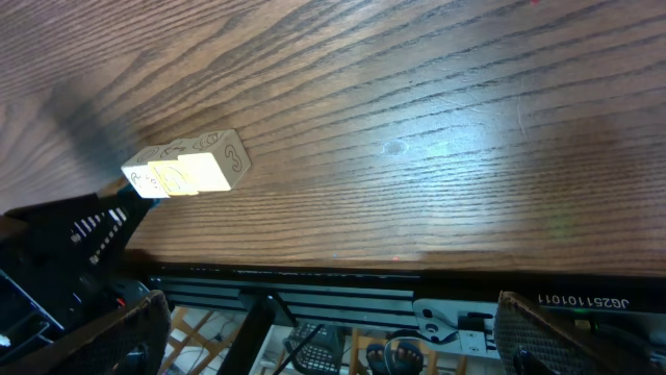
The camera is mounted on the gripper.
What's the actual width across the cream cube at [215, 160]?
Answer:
39 mm.
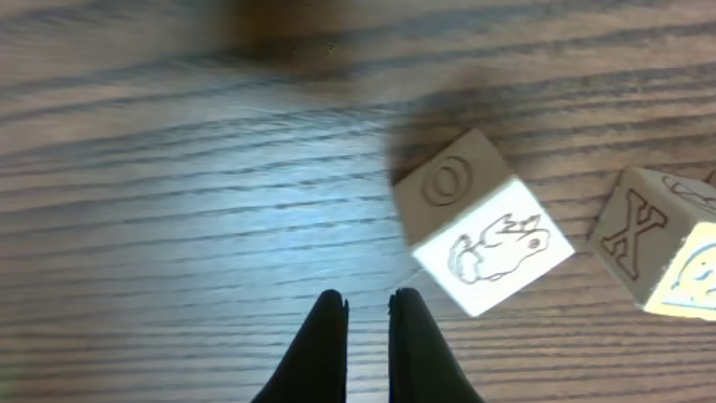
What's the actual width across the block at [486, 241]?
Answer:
30 mm.
